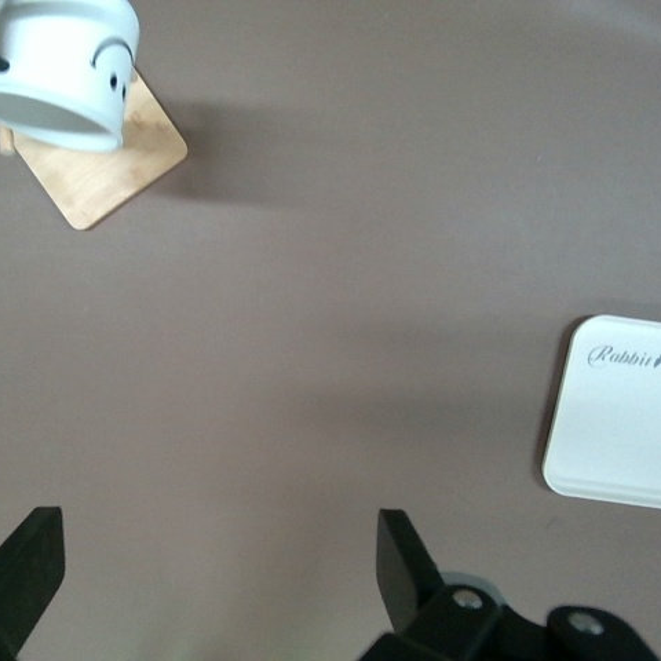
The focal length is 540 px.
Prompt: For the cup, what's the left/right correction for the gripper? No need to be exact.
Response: 11 centimetres to the left

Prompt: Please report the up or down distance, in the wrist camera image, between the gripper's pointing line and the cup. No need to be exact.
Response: 21 centimetres up

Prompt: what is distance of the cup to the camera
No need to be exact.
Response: around 31 centimetres

